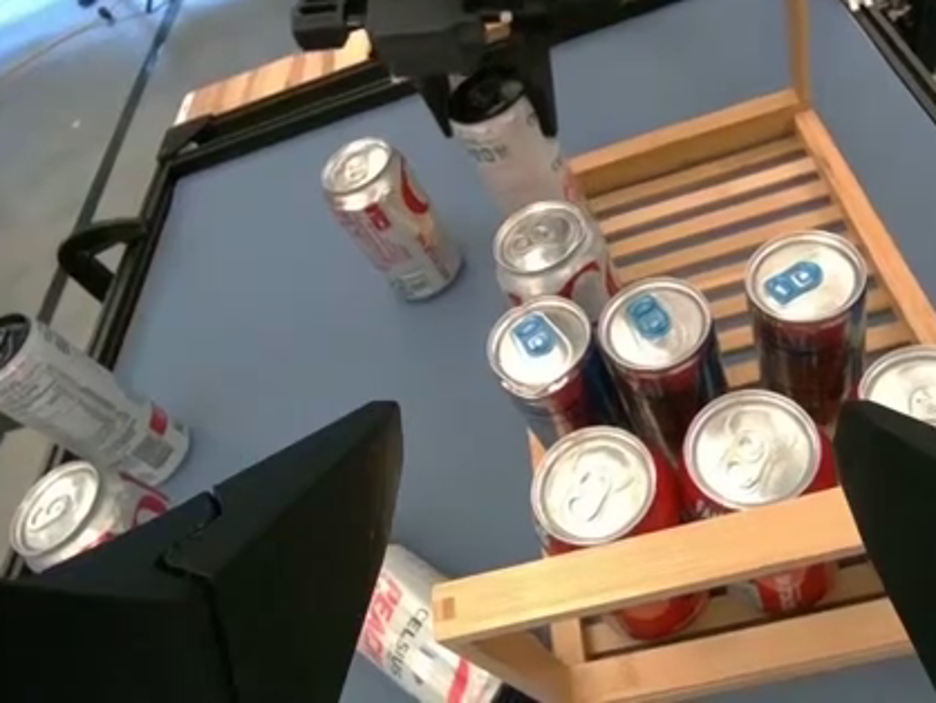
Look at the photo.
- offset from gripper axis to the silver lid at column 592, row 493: right 6 millimeters, down 120 millimeters
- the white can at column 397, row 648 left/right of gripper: left
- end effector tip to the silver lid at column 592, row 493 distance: 200 millimeters
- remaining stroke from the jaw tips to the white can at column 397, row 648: 190 millimeters
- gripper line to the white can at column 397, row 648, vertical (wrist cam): down 234 millimeters
